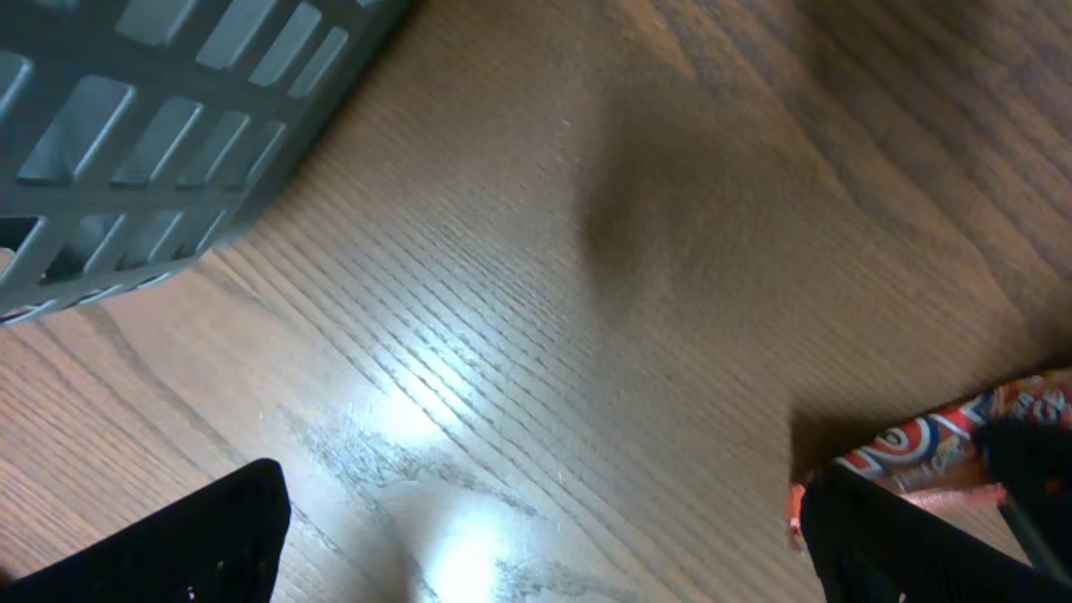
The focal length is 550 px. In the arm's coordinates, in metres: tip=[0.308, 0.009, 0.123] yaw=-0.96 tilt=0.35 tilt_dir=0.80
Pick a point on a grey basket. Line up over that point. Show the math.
Grey basket: at (170, 94)
Spot straight below the gripper: (561, 348)
Error right in the image ≈ -0.088 m
Error up in the image ≈ 0.078 m
Image right, in the arm's axes = (cos(yaw), sin(yaw)) = (cos(-0.96), sin(-0.96)) = (0.574, -0.819)
Image up, in the arm's axes = (-sin(yaw), cos(yaw)) = (0.819, 0.574)
Move = error right · image right + error up · image up = -0.088 · (0.574, -0.819) + 0.078 · (0.819, 0.574) = (0.013, 0.117) m
Goal = tip + move = (0.308, 0.009) + (0.013, 0.117) = (0.321, 0.126) m
Distance to move = √(0.013² + 0.117²) = 0.118 m
Lined up to begin with (within 0.02 m)? 0.118 ≥ 0.02, so no
